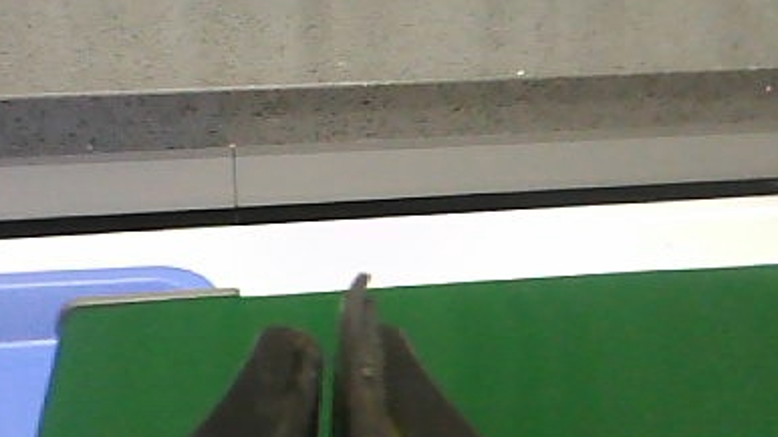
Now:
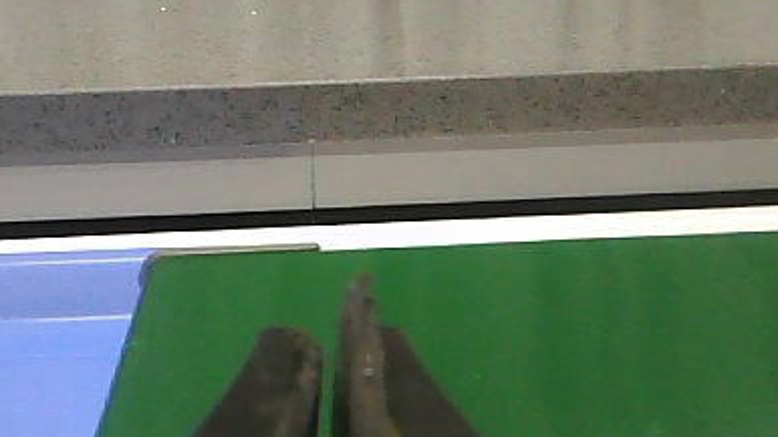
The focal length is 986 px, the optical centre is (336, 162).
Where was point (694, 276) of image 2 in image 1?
[603, 328]
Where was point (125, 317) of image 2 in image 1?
[45, 350]
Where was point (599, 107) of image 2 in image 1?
[520, 112]
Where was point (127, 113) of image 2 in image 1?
[41, 120]
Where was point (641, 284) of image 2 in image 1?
[553, 338]
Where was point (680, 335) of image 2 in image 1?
[587, 401]
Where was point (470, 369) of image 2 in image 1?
out of view
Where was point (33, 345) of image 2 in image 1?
out of view
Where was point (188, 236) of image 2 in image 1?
[107, 239]
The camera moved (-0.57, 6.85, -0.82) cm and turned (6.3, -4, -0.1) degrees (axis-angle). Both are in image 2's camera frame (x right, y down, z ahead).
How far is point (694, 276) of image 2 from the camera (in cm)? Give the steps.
In image 1: (603, 328)
Lens distortion: small
Without the rotation = (603, 328) rotated by (-6.3, 4, 0.1) degrees = (686, 448)
Parallax in y = 448 - 276 = 172 px
Pixels from centre = 448 - 162 = 286 px
Depth = (focal length · move down - pixels from centre · move ahead) / parallax = (986 · 6.85 - 286 · (-0.82)) / 172 = (6754.1 - (-234.52)) / 172 = 6988.62 / 172 = 40.6 cm
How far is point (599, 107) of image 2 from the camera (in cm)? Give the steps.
In image 1: (520, 112)
Lens distortion: small
Without the rotation = (520, 112) rotated by (-6.3, 4, 0.1) degrees = (592, 221)
Parallax in y = 221 - 107 = 114 px
Pixels from centre = 221 - 162 = 59 px
Depth = (focal length · move down - pixels from centre · move ahead) / parallax = (986 · 6.85 - 59 · (-0.82)) / 114 = (6754.1 - (-48.38)) / 114 = 6802.48 / 114 = 59.7 cm
